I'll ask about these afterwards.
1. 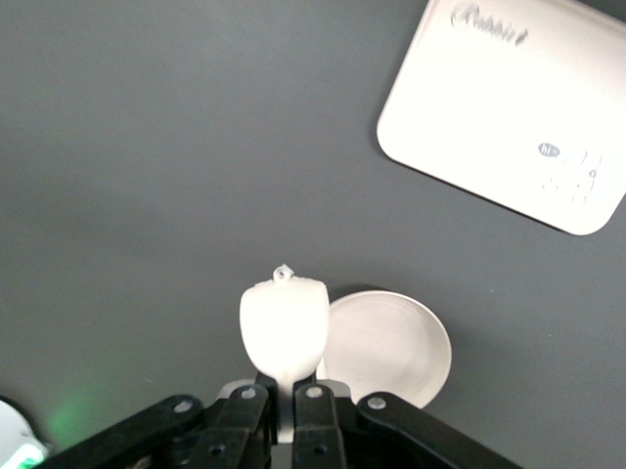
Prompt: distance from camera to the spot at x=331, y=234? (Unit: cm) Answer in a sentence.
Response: The spot at x=331, y=234 sits 48.2cm from the camera.

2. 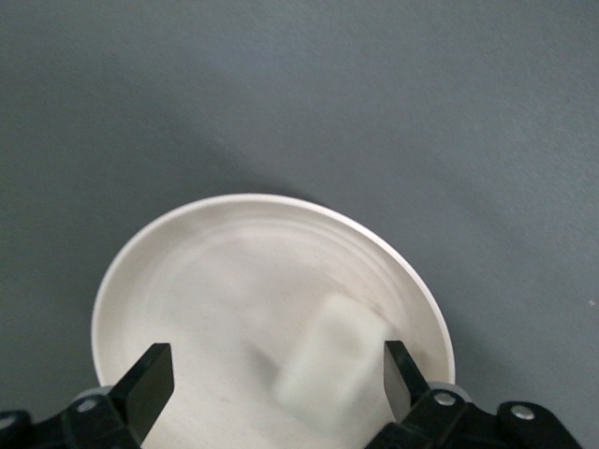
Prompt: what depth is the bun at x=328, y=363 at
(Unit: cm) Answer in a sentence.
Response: The estimated depth of the bun at x=328, y=363 from the camera is 21.6cm.

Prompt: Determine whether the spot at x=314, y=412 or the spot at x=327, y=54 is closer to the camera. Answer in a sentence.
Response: Looking at the spot at x=314, y=412 and the spot at x=327, y=54, the camera sits closer to the spot at x=327, y=54.

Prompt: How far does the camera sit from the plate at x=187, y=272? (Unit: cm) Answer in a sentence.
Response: The picture puts the plate at x=187, y=272 at a depth of 20.7cm.

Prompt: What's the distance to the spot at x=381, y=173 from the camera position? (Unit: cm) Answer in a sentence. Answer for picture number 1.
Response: Seen from the camera, the spot at x=381, y=173 lies at a depth of 46.1cm.

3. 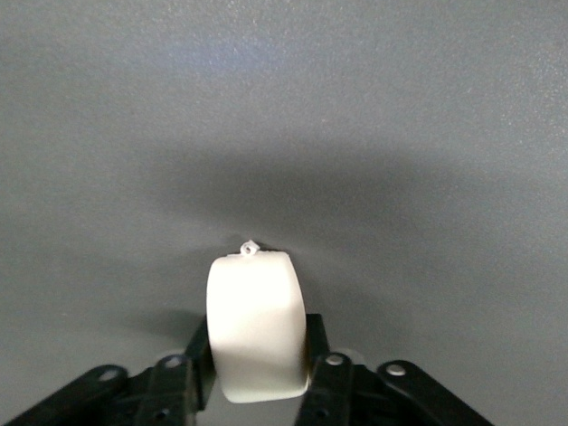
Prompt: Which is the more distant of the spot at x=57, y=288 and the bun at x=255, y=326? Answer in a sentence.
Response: In terms of distance to the camera, between the spot at x=57, y=288 and the bun at x=255, y=326 the larger belongs to the spot at x=57, y=288.

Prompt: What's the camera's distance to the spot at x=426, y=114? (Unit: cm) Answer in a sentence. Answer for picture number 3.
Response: The camera is separated from the spot at x=426, y=114 by 13.6cm.

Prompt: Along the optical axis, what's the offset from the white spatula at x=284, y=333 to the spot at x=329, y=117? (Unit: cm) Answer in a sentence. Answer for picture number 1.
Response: The depth gap between the white spatula at x=284, y=333 and the farther spot at x=329, y=117 is 31.3cm.

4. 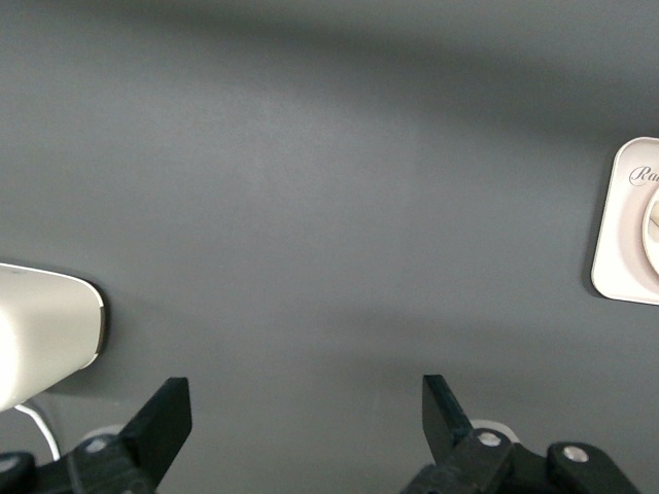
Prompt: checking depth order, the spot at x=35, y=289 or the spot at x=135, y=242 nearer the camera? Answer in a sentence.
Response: From the camera's viewpoint, the closer of the spot at x=35, y=289 and the spot at x=135, y=242 is the spot at x=35, y=289.

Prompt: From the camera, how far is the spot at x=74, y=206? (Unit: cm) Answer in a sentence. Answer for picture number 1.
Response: The camera's distance to the spot at x=74, y=206 comes out to 48.3cm.

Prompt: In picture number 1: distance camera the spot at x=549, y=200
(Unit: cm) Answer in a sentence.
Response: Seen from the camera, the spot at x=549, y=200 lies at a depth of 46.1cm.

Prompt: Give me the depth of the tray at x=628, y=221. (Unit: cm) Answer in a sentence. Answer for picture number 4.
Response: The tray at x=628, y=221 lies at roughly 54.2cm from the camera.

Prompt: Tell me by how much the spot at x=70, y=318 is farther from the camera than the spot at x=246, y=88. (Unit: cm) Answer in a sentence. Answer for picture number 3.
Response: The depth of the spot at x=70, y=318 exceeds that of the spot at x=246, y=88 by 3.2cm.

